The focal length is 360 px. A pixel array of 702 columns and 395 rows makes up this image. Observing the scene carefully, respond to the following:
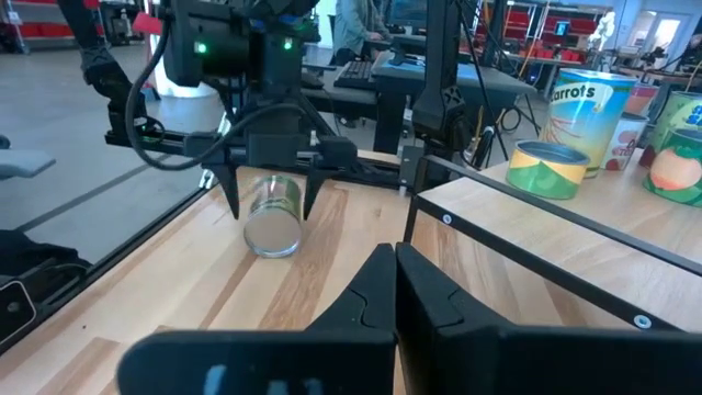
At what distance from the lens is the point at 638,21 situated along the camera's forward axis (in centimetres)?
391.9

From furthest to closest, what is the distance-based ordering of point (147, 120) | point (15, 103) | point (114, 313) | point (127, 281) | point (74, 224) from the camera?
point (15, 103) > point (74, 224) > point (147, 120) > point (127, 281) > point (114, 313)

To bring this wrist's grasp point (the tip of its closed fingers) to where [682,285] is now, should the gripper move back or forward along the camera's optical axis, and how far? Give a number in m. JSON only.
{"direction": "forward", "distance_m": 0.106}

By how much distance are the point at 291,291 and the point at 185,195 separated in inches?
10.94

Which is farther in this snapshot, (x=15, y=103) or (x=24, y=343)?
(x=15, y=103)

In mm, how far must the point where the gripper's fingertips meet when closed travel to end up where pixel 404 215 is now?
459

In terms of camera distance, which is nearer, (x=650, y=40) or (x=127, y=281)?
(x=127, y=281)

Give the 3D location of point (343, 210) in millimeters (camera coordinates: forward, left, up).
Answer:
(561, 16, -14)

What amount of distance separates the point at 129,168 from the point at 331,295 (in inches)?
101.44

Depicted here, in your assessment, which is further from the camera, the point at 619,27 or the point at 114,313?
the point at 619,27

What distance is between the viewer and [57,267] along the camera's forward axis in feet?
1.123

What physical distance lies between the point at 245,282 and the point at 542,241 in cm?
29.9

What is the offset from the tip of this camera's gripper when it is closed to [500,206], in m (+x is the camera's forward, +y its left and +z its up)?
(0.180, -0.108, 0.014)

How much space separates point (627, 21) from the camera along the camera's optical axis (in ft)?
13.033

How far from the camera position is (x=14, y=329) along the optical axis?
29.6 centimetres

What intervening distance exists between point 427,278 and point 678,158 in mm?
384

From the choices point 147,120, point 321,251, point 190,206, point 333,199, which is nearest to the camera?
point 321,251

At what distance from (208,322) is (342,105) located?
810 mm

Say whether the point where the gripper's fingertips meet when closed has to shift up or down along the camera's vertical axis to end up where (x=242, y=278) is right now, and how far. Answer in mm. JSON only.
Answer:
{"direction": "down", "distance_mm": 69}

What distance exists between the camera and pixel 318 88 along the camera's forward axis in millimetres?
1051

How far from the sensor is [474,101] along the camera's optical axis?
103.0cm

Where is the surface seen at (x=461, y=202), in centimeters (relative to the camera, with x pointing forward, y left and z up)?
(28.8, -8.7, -0.1)

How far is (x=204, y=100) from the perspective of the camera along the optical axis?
377.2cm

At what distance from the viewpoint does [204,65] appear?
31.9cm

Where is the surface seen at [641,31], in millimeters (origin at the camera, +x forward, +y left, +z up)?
(3927, -3190, 1889)

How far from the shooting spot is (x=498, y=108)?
1.033 meters

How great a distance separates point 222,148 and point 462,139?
1.252ft
